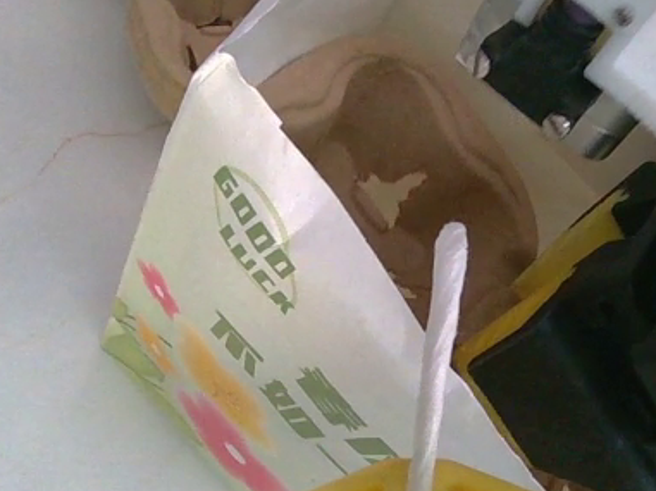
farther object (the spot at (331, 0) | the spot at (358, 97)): the spot at (358, 97)
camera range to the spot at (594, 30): 11.5 centimetres
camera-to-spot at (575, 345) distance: 14.5 centimetres
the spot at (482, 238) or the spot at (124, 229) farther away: the spot at (124, 229)
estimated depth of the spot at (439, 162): 23.3 centimetres
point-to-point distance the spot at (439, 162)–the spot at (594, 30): 11.9 centimetres
